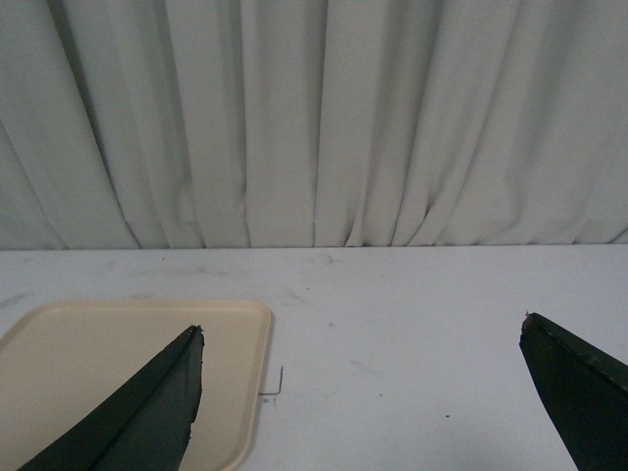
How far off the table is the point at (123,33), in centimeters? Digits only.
31.4

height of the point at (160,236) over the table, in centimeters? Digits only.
2.6

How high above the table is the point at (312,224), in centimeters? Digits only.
5.2

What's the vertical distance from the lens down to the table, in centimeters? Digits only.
33.2

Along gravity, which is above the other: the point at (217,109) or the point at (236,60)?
point at (236,60)

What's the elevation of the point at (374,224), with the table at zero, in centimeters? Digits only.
5.0

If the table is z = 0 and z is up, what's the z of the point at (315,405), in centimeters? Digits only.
0.0

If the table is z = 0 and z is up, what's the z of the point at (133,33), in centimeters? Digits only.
31.4

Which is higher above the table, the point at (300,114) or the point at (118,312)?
point at (300,114)

